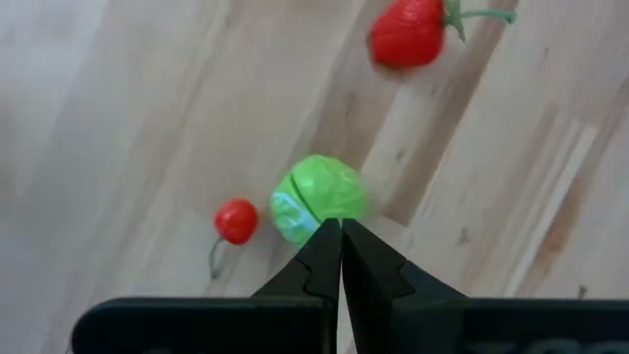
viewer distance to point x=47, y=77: 0.183 meters.
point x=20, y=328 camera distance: 0.193 meters.
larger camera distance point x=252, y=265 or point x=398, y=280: Point x=252, y=265.
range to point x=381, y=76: 0.195 meters.
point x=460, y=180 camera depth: 0.203 meters.
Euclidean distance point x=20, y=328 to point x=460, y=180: 0.288 meters.
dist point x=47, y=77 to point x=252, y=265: 0.163 meters.
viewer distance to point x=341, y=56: 0.193 meters.
